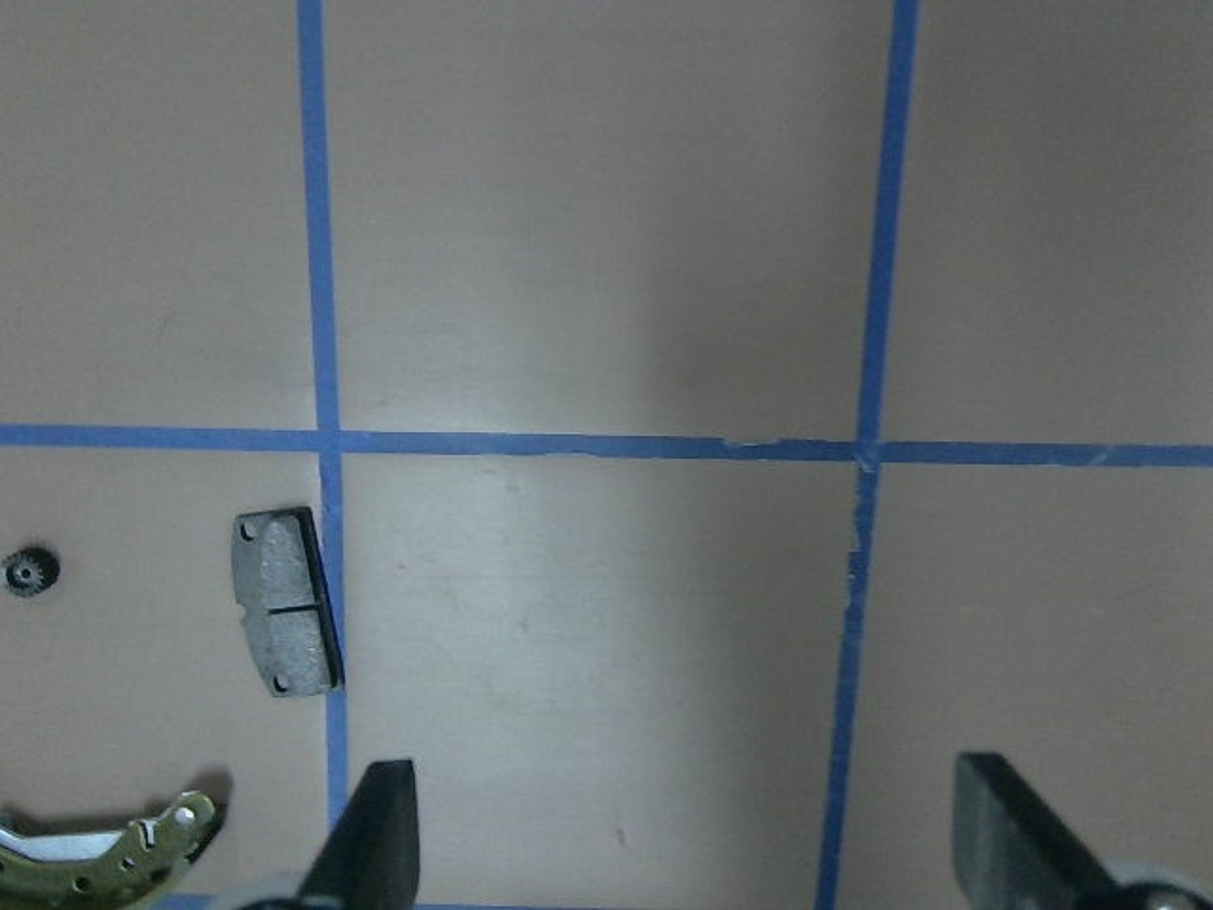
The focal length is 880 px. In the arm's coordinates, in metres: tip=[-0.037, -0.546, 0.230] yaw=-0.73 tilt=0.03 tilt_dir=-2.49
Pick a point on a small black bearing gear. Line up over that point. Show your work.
Small black bearing gear: pixel (31, 569)
Spot straight below the gripper: (646, 508)
Error right in the image ~ -0.277 m
Error up in the image ~ -0.020 m
Image right, in the arm's axes = (cos(yaw), sin(yaw)) = (cos(-0.73), sin(-0.73)) = (0.745, -0.667)
Image up, in the arm's axes = (-sin(yaw), cos(yaw)) = (0.667, 0.745)
Move = error right * image right + error up * image up = -0.277 * (0.745, -0.667) + (-0.020) * (0.667, 0.745) = (-0.220, 0.170) m
Target = tip + move = (-0.037, -0.546) + (-0.220, 0.170) = (-0.257, -0.376) m
Distance to move = sqrt((-0.220)**2 + 0.170**2) = 0.278 m
Lined up already (within 0.02 m)? 0.278 >= 0.02, so no
